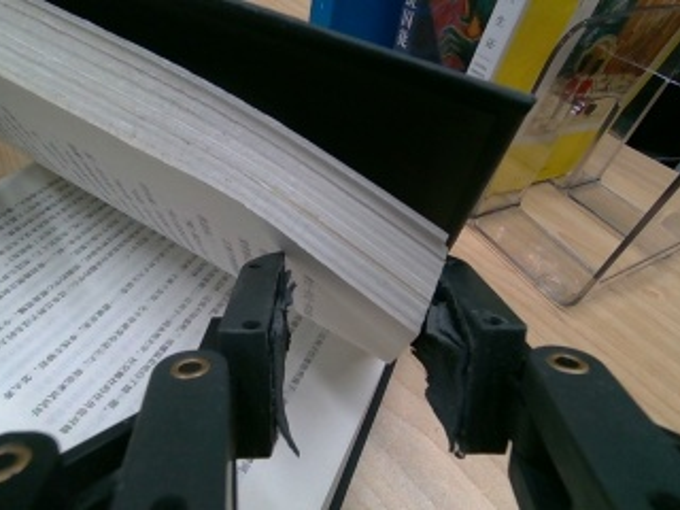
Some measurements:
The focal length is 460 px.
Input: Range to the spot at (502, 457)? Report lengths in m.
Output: 0.192
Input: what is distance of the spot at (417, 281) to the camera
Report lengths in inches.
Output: 4.0
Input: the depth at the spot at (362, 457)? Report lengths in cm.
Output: 18.1
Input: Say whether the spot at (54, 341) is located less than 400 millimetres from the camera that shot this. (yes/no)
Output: yes
